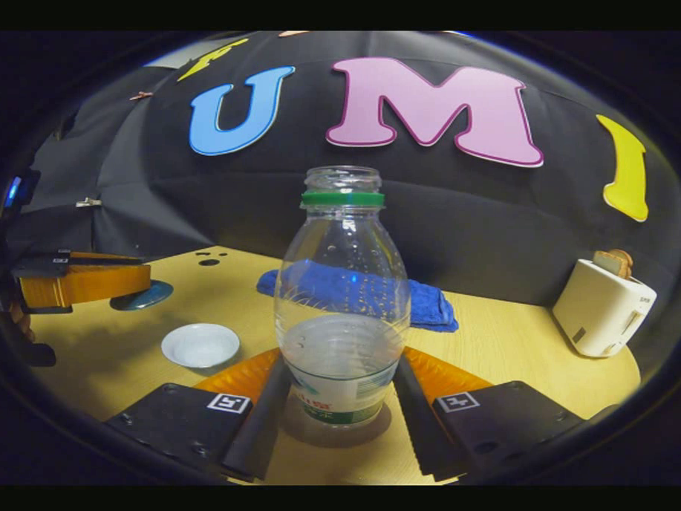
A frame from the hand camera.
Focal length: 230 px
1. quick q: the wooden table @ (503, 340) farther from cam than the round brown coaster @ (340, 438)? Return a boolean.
True
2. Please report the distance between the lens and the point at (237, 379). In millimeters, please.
The camera is separated from the point at (237, 379) by 88 millimeters.
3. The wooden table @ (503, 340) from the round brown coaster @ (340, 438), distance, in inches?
Between the wooden table @ (503, 340) and the round brown coaster @ (340, 438), the distance is 13.2 inches.
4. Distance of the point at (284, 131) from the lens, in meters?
In this image, the depth of the point at (284, 131) is roughly 0.389 meters.
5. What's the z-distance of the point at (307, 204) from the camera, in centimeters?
Looking through the camera, the point at (307, 204) is about 9.6 centimeters away.
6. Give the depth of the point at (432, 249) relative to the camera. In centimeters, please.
The point at (432, 249) is at a depth of 44.3 centimeters.
